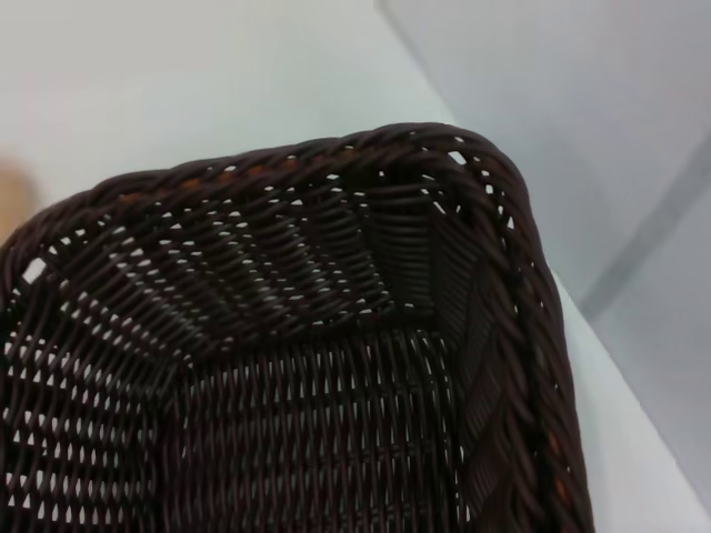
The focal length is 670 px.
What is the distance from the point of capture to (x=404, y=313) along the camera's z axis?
0.352m

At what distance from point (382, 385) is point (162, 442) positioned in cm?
11.7

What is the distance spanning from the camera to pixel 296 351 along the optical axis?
0.358 metres

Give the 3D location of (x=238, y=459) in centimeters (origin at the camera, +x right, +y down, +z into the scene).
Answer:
(-6.2, 9.5, 33.5)

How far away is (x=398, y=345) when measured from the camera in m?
0.352

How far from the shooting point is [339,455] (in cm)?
32.7

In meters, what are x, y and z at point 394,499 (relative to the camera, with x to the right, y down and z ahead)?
(0.015, 0.108, 0.315)

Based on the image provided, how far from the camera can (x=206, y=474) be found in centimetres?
33.6

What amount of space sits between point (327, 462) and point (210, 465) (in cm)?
6.0

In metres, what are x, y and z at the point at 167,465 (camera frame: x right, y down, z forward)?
(-0.099, 0.100, 0.342)

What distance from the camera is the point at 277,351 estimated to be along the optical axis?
35.9 cm

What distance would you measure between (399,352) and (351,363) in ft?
0.084

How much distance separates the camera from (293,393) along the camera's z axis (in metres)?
0.346

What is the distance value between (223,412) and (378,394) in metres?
0.081

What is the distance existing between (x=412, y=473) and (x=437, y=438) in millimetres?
20

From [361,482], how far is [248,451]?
0.195 ft

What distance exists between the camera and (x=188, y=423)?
1.148ft

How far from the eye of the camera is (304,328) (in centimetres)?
36.0
